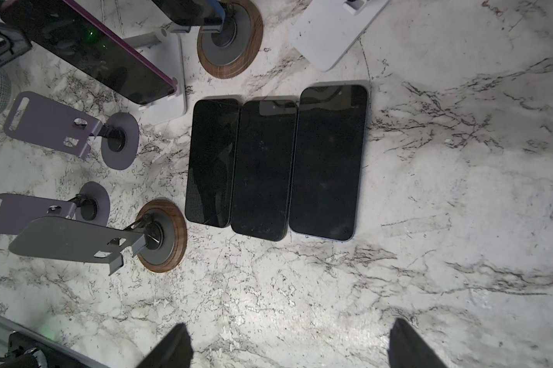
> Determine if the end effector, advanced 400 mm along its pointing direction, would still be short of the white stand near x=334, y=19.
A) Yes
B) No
B
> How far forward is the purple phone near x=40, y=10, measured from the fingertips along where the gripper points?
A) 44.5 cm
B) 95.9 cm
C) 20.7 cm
C
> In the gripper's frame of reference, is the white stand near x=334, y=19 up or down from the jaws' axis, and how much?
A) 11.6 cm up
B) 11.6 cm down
A
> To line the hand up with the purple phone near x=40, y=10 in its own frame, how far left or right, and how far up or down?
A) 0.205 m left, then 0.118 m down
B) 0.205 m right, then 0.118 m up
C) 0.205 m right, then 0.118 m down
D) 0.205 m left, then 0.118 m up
D
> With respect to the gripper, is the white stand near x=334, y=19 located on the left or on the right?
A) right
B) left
A
